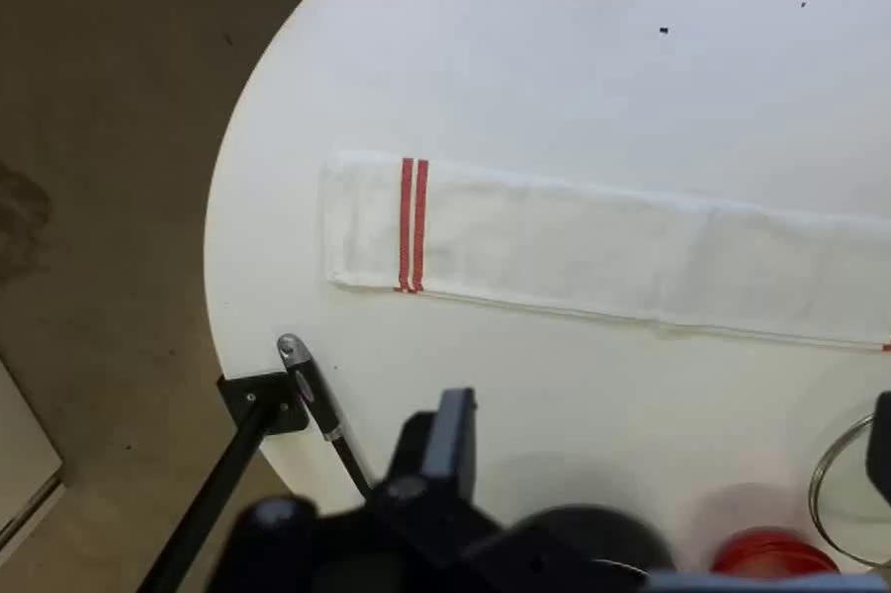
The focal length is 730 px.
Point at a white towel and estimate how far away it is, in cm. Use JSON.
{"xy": [447, 229], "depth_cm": 70.9}
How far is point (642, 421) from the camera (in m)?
0.806
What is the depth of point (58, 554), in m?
1.988
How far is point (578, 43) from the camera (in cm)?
62.5
